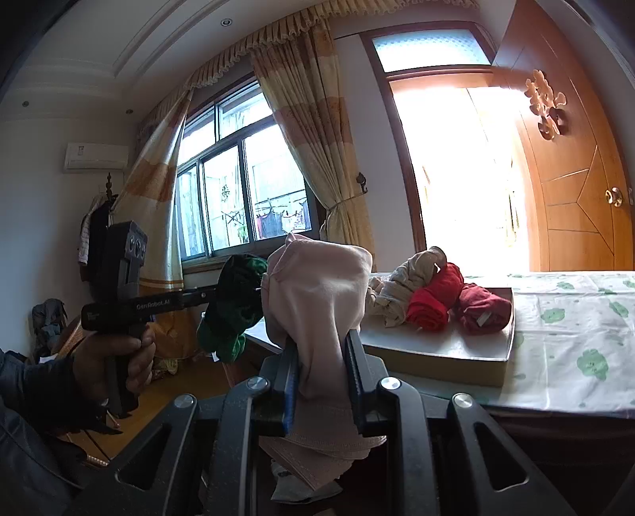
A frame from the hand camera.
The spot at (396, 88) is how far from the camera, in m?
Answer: 1.128 m
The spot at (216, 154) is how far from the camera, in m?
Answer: 1.720 m
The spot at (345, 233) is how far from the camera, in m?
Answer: 1.214 m
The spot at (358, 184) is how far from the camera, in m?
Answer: 1.214 m
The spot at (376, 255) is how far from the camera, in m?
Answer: 1.277 m
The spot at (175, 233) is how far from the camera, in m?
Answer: 1.798 m
